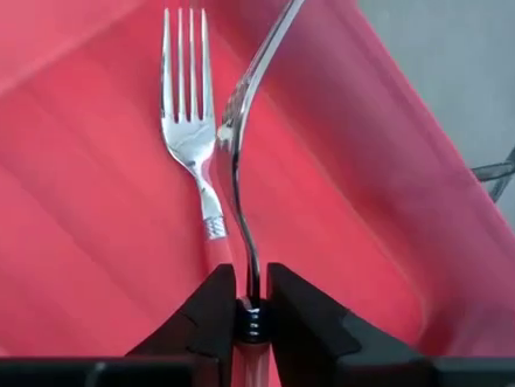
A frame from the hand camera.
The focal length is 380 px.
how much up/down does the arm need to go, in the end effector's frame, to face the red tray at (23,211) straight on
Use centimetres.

0.3 cm up.

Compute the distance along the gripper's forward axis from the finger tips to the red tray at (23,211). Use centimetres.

4.7 cm.

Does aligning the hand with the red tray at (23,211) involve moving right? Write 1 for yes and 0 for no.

0

